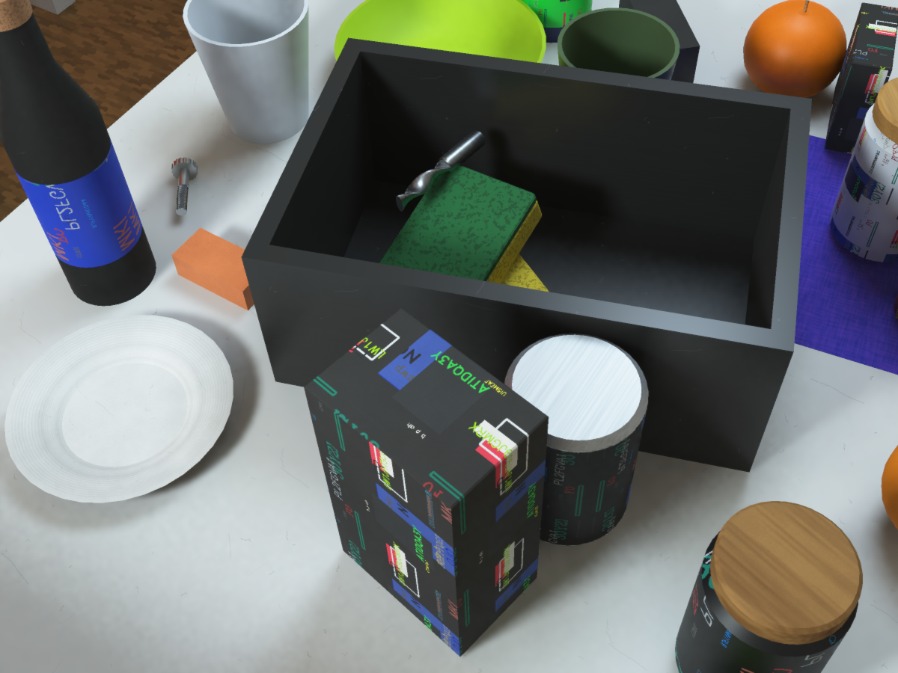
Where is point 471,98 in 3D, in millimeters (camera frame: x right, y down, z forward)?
(15, -158, 719)

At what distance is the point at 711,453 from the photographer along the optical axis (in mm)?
640

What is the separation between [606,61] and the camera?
77.9 centimetres

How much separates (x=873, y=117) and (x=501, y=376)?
0.289 m

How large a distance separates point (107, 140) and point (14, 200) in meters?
1.460

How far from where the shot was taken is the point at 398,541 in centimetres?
53.3

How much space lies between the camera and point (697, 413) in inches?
24.13

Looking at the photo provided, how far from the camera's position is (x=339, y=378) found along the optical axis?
19.46 inches

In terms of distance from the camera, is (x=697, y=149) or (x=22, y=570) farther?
(x=697, y=149)

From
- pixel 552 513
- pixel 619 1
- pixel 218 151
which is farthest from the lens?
pixel 619 1

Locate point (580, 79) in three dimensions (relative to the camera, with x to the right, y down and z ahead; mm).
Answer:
(83, -163, 687)

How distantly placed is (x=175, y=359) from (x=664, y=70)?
370 millimetres

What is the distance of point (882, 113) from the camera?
0.665 metres

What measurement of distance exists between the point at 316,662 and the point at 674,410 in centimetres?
24.2

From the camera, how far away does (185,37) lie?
7.461 feet

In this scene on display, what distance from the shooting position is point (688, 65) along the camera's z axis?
84.8 centimetres

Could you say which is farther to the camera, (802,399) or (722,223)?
(722,223)
